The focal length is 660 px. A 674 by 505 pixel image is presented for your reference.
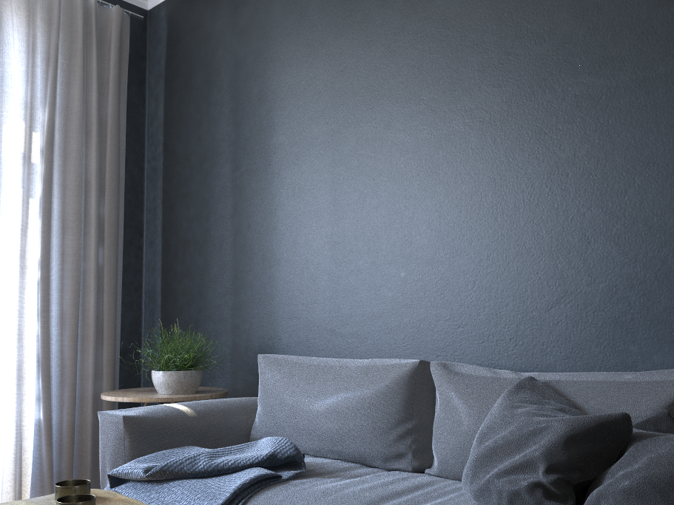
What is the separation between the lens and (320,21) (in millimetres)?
3162

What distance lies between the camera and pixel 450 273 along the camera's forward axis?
8.40 feet

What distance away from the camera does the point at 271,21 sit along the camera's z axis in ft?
11.2

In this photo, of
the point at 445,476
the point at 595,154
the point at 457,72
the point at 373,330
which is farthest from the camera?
the point at 373,330

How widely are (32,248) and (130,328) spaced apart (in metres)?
0.83

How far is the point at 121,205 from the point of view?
3.78 m

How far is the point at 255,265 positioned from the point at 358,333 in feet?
2.50

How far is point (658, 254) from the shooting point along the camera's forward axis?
206cm

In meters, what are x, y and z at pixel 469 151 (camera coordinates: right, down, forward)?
(0.51, -0.39, 2.55)

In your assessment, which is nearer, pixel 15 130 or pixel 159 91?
pixel 15 130

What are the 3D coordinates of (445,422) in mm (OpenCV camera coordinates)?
(348, 544, 2086)

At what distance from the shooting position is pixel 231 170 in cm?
353

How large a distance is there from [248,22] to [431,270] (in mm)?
1795

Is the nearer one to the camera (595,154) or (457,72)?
(595,154)

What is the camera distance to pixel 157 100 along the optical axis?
408 cm

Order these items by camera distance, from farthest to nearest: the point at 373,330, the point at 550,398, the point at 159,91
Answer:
the point at 159,91 > the point at 373,330 > the point at 550,398

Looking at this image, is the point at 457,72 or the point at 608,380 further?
the point at 457,72

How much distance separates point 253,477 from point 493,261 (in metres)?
1.15

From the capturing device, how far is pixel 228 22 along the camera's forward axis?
3652mm

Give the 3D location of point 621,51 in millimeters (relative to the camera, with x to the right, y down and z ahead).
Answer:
(935, -661, 2199)

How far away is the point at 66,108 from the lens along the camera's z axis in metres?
3.57

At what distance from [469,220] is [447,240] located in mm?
121

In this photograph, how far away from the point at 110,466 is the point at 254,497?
0.74 m
